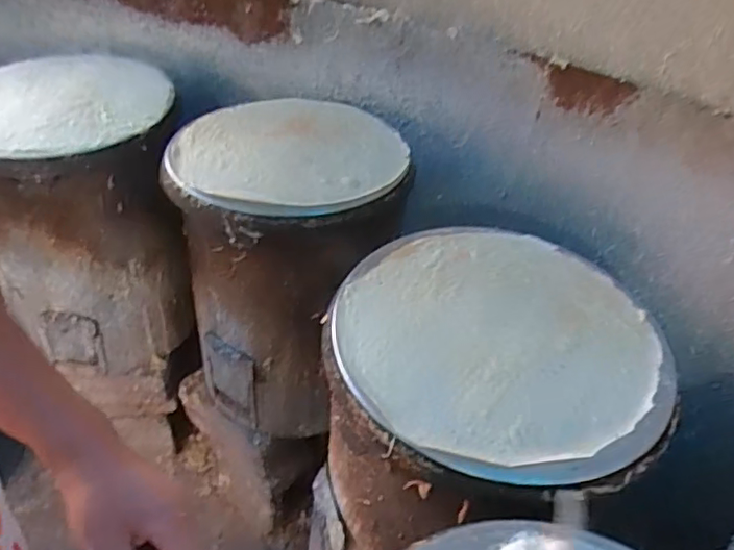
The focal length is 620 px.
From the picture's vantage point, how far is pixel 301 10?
3.958 feet

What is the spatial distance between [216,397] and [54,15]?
37.73 inches

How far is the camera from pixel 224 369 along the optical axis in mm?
1124

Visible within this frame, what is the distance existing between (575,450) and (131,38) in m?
1.304

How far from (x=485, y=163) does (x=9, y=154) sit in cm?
81.7

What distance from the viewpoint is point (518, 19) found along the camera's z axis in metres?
1.107

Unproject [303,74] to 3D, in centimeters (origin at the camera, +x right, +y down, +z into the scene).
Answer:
(-13.3, -42.2, 128.4)

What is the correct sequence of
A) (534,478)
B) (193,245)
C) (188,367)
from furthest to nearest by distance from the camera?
1. (188,367)
2. (193,245)
3. (534,478)

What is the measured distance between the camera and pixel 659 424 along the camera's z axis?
0.636m

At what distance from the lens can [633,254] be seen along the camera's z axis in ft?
3.465

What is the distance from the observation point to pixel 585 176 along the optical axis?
105.2 cm

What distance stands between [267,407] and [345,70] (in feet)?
2.234

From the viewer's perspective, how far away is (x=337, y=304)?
73.2 centimetres

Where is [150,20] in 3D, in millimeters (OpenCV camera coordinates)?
(-486, -573, 1362)

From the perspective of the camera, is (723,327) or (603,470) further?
(723,327)

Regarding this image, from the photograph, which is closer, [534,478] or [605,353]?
[534,478]

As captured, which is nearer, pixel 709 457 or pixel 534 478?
pixel 534 478

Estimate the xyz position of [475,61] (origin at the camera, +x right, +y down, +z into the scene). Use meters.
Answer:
(0.189, -0.370, 1.068)

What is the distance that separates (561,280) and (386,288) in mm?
223

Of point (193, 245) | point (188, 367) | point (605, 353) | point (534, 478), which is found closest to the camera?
point (534, 478)

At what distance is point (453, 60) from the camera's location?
1093mm

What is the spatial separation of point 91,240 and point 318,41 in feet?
1.927

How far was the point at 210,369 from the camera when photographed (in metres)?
1.168
